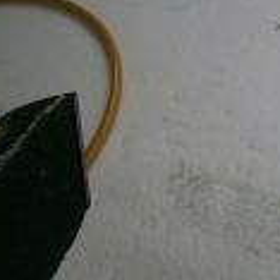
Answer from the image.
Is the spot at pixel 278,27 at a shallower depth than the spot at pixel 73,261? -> no
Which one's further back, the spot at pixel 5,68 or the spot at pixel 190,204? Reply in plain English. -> Looks like the spot at pixel 5,68.
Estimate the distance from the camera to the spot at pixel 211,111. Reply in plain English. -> 21.8 cm from the camera.
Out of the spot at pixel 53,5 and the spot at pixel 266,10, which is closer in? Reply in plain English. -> I'd say the spot at pixel 266,10.
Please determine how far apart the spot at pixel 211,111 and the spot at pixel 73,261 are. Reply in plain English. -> Close to 7.9 cm.
